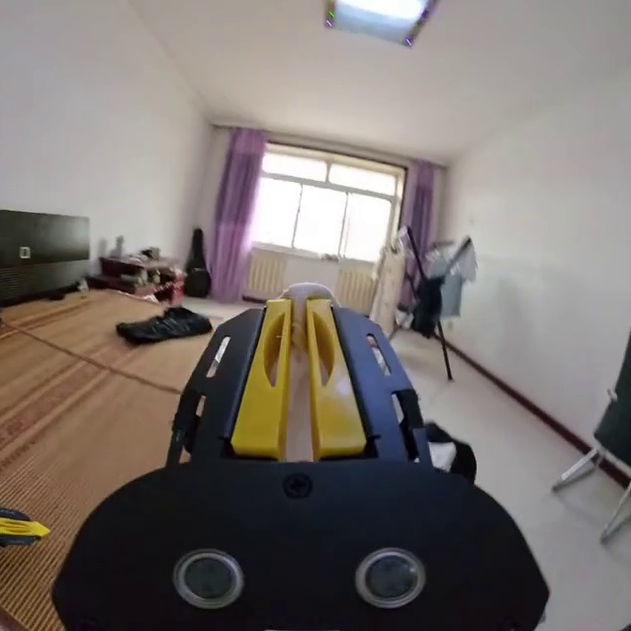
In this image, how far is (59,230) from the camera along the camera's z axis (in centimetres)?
166.9

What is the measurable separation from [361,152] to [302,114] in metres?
1.32

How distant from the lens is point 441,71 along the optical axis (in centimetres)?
174.9

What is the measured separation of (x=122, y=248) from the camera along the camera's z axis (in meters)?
2.56

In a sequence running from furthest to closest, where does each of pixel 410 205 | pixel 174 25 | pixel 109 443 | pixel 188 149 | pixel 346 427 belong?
pixel 410 205
pixel 188 149
pixel 174 25
pixel 109 443
pixel 346 427

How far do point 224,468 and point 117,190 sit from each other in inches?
128.58

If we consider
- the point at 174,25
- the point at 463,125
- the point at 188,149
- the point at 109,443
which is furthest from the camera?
the point at 188,149

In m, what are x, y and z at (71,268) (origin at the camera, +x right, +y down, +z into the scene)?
(-2.164, -0.315, 1.884)

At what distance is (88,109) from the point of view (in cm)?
141.0

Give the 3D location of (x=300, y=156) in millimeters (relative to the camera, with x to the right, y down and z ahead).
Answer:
(-251, -2702, 4272)

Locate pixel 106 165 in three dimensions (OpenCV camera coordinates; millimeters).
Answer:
(-2033, -1352, 1954)

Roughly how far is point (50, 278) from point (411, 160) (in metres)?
5.12

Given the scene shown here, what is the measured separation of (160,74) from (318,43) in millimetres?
1869

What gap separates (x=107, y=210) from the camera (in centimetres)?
220.7

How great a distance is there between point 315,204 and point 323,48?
9.363 ft

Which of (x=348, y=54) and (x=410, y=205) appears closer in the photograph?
(x=348, y=54)

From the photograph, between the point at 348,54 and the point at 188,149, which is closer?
the point at 348,54

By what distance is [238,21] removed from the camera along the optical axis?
1.41 meters

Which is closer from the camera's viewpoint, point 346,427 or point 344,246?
point 346,427

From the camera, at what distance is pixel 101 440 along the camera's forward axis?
738 mm

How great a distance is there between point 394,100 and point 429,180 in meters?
2.00

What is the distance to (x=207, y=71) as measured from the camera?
7.403 ft

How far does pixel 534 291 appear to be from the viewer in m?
2.29
